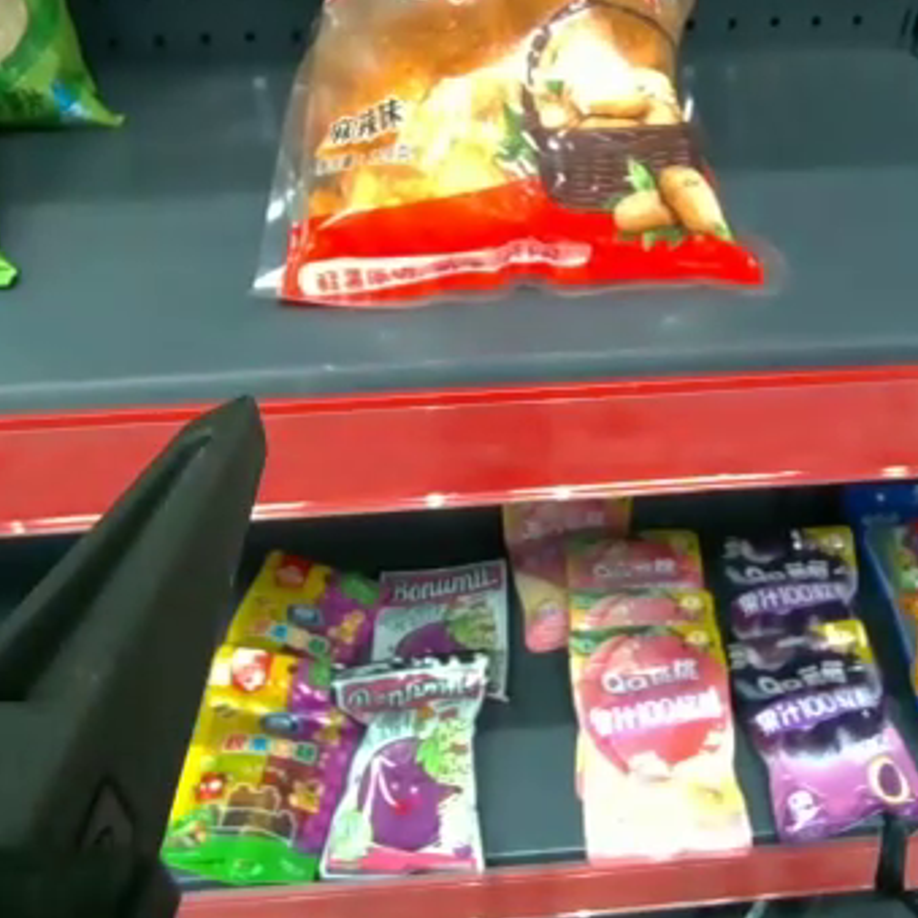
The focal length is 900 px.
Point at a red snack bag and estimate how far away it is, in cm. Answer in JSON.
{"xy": [488, 169], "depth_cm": 31.3}
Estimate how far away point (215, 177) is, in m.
0.406
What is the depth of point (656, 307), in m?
0.324
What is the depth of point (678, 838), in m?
0.607
